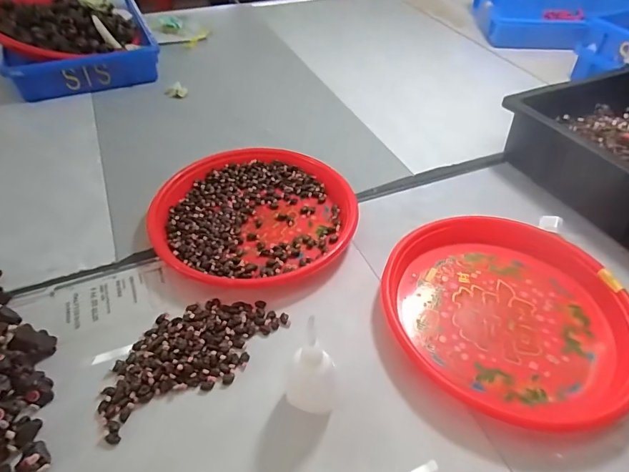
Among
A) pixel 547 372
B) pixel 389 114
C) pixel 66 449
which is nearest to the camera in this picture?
pixel 66 449

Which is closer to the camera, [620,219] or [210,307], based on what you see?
[210,307]

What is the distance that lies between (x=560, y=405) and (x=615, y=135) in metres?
0.40

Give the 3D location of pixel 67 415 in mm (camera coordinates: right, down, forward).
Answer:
(-200, 146, 342)

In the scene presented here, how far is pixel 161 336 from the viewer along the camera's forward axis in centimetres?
39.3

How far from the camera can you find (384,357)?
1.298ft

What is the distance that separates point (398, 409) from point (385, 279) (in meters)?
0.13

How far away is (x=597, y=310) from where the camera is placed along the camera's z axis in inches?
16.69

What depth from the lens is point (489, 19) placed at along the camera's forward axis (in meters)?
0.91

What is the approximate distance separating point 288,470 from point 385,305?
0.17m

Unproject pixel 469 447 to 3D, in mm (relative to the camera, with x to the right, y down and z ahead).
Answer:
(123, 168, 336)

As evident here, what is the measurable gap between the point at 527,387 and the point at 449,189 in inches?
11.36

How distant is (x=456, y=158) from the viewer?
0.62 metres

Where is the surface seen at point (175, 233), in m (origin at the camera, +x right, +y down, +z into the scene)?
(-0.159, -0.003, 0.482)

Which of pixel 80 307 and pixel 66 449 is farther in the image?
pixel 80 307

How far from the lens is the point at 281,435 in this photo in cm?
34.4

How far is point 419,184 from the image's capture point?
581 millimetres

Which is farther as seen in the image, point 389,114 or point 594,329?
point 389,114

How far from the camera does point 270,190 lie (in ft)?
1.81

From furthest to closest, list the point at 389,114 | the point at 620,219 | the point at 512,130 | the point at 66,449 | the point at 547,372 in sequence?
1. the point at 389,114
2. the point at 512,130
3. the point at 620,219
4. the point at 547,372
5. the point at 66,449

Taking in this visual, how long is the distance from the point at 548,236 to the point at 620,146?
199mm

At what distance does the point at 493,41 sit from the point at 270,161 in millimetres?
645

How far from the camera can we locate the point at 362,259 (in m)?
0.48
